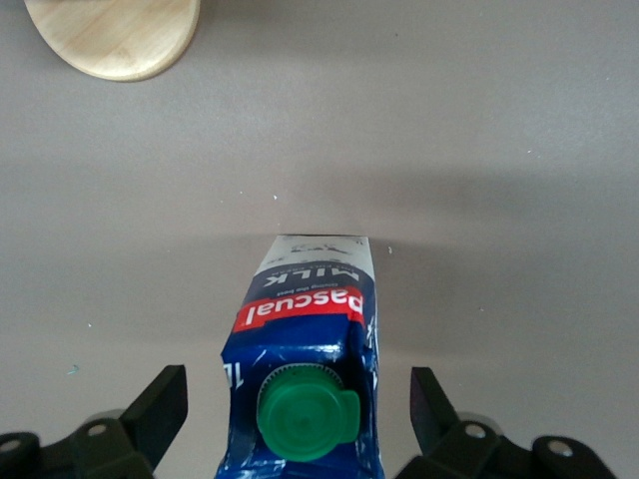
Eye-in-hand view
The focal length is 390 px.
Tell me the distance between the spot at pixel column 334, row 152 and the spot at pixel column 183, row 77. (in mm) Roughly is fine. 129 mm.
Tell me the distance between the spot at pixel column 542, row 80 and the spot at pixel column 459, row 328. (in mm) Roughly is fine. 206 mm.
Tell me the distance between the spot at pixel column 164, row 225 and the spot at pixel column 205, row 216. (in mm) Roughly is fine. 36 mm.
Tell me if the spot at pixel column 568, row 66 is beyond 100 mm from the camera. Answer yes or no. Yes.
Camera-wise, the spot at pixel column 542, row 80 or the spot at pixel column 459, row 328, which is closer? The spot at pixel column 542, row 80.
